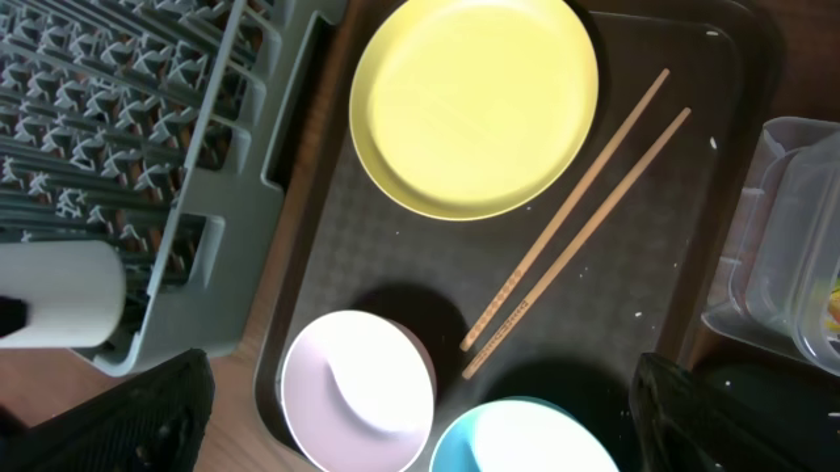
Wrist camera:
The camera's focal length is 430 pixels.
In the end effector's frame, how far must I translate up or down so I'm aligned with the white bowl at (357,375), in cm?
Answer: The gripper's vertical error to the white bowl at (357,375), expressed in its own frame, is 17.8 cm down.
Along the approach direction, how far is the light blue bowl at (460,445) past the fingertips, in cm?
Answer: Around 13.2 cm forward.
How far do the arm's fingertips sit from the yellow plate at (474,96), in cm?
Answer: Distance is 27.7 cm.
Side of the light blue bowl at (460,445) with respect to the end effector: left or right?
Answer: Easy: right.
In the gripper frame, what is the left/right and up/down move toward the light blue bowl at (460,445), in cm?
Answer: Move the gripper 2.9 cm right and 18.0 cm down.
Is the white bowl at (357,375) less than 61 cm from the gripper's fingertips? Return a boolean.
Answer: true
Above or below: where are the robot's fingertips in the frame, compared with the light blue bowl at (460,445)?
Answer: The robot's fingertips appear above the light blue bowl at (460,445) in the frame.
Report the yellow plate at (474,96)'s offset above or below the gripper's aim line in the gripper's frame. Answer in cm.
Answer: In the gripper frame, the vertical correction needed to align with the yellow plate at (474,96) is 3.2 cm up.
